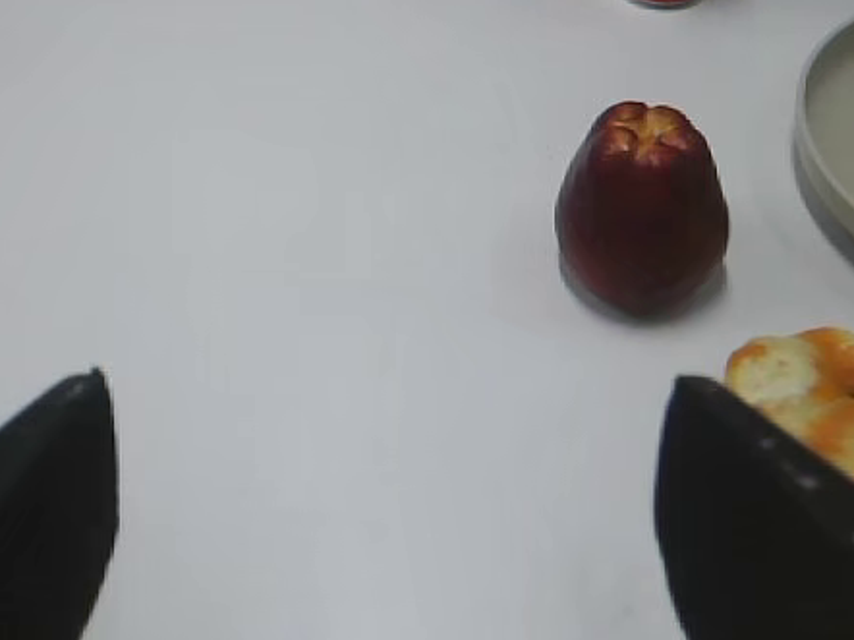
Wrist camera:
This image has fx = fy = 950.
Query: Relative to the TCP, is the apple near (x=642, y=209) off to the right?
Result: Yes
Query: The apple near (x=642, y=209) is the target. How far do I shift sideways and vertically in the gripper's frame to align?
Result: 106 mm to the right / 67 mm down
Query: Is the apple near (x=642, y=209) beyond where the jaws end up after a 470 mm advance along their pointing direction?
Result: No
